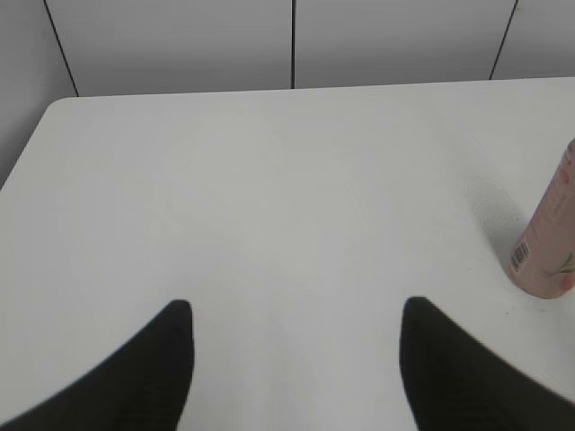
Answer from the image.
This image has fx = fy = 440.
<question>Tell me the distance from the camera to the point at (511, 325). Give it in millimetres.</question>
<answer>359 millimetres</answer>
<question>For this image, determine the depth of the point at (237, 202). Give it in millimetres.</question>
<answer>459 millimetres</answer>
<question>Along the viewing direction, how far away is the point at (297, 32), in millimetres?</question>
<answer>650 millimetres</answer>
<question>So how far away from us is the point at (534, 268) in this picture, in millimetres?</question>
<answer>363 millimetres</answer>
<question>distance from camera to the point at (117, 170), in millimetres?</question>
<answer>494 millimetres</answer>
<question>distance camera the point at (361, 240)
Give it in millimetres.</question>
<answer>424 millimetres</answer>
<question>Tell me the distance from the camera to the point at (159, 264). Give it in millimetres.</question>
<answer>399 millimetres</answer>
